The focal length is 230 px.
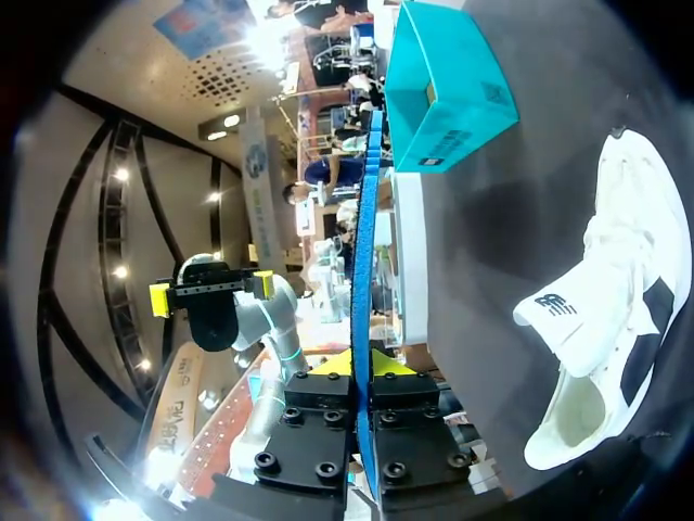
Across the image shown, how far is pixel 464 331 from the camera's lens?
533mm

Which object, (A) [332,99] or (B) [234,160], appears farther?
(B) [234,160]

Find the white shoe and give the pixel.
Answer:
(607, 316)

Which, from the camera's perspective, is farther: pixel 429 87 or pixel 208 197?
pixel 208 197

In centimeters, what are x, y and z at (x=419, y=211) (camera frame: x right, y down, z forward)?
(32.3, -31.8, 124.4)

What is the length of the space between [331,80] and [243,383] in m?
7.375

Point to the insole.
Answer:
[364,250]

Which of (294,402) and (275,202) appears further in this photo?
(275,202)

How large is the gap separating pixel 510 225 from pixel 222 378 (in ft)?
17.161

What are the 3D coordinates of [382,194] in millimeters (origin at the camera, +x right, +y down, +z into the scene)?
(128, -461, 1404)

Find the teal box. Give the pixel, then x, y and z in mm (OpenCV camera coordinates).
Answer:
[445,86], at (110, -241, 218)

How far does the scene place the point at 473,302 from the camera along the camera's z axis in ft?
1.588

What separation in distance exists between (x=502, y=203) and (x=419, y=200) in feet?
3.107

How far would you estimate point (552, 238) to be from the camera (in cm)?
22.4

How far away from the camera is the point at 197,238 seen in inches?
213.35

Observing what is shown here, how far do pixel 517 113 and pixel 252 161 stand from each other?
7.139m

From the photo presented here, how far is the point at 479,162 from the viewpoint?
383mm

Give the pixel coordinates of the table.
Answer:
(511,228)

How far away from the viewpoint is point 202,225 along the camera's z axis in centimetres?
560.2

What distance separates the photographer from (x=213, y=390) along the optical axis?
134.49 inches

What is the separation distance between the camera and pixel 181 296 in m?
0.196
